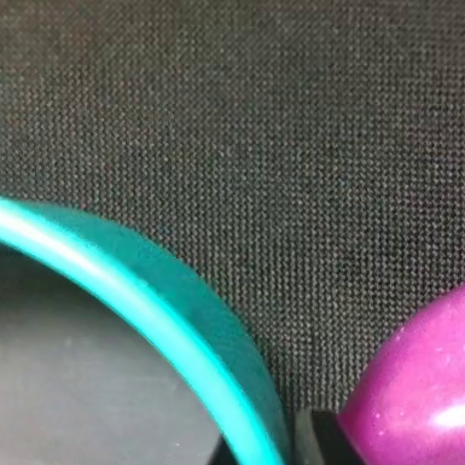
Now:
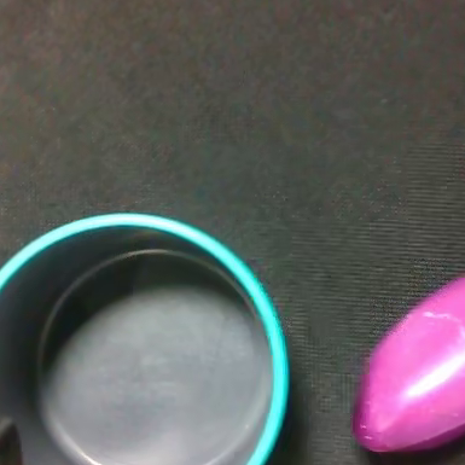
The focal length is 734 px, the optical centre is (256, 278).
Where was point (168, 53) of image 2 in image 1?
out of view
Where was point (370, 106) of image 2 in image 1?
out of view
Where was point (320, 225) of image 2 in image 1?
[336, 174]
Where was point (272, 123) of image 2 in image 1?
out of view
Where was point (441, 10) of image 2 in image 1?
out of view
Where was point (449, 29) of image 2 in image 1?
out of view
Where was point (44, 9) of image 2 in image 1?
out of view
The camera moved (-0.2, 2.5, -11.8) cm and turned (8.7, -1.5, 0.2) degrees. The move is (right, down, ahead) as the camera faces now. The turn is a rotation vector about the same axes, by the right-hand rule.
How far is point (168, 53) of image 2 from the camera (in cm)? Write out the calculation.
Match in image 1: out of view, so can't triangulate
Estimated depth: about 31.2 cm
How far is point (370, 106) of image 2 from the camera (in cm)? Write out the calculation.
Match in image 1: out of view, so can't triangulate
Estimated depth: about 30.8 cm
